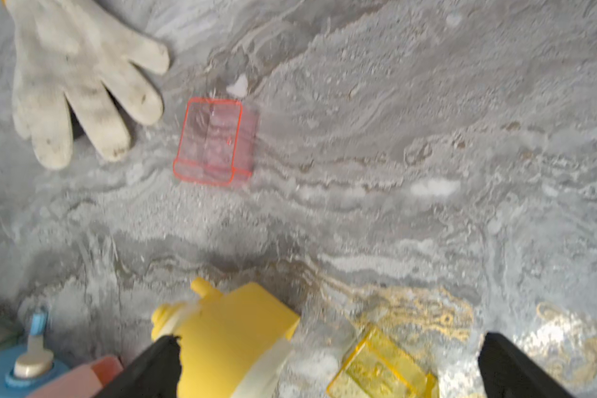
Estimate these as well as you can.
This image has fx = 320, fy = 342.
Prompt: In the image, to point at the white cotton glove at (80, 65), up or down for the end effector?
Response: up

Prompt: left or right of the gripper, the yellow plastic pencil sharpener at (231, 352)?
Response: left

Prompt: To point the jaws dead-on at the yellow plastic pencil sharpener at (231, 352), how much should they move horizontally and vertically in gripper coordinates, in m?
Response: left 0.060; down 0.081

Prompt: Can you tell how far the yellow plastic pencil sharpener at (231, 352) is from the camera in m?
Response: 0.185

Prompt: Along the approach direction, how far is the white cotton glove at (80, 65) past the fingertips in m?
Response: 0.245

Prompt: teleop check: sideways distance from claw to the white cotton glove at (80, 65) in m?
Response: left 0.241

